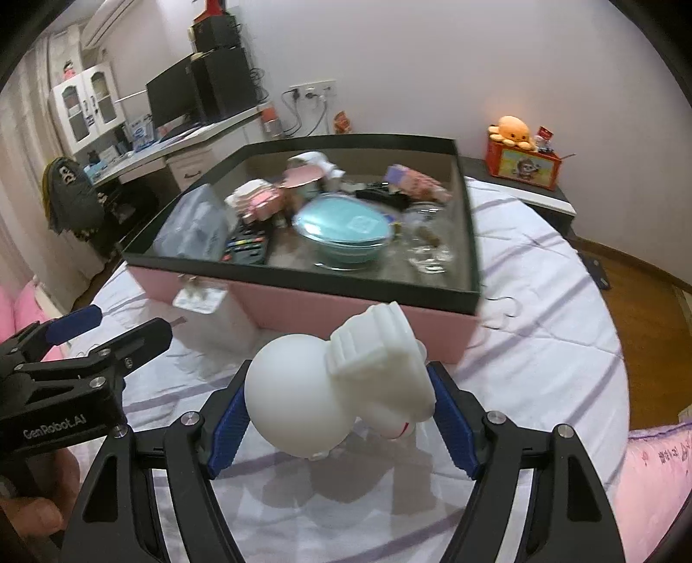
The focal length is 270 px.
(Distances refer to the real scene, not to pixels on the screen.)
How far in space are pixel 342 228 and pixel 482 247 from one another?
0.390 feet

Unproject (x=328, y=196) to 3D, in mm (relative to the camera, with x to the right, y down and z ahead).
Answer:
(-10, -80, 203)

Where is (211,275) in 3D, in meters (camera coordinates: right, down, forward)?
(-0.079, -0.013, 0.149)

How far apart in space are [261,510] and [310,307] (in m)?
0.114

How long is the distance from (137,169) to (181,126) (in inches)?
16.87

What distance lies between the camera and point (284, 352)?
0.285ft

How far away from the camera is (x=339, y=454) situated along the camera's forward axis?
11.9 centimetres

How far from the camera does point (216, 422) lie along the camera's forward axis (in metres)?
0.070

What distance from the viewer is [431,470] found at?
10.5cm

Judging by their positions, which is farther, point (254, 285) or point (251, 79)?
point (251, 79)

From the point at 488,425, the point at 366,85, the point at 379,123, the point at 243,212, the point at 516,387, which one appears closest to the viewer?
the point at 488,425

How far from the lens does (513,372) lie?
5.12 inches

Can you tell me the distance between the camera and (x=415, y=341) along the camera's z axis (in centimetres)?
7.5

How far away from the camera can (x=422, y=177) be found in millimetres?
213

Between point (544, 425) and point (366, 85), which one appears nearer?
point (544, 425)

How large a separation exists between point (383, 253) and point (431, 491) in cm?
16.2

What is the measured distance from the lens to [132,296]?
0.224 meters
